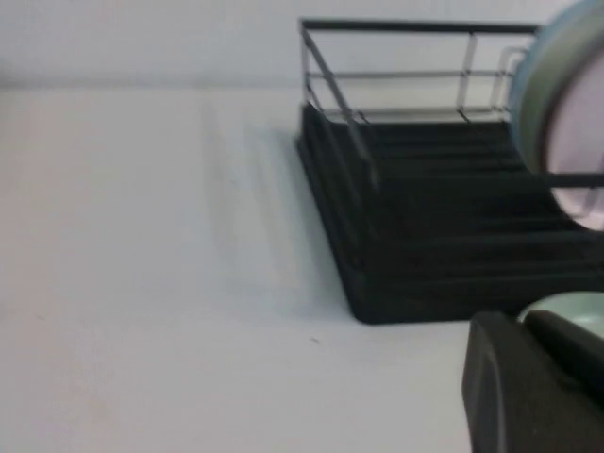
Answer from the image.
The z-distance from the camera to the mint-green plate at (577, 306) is 451 millimeters.
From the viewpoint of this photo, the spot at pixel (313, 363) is 424 millimeters away.
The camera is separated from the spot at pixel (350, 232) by 476 millimeters.
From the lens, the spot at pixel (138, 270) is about 493 millimeters away.
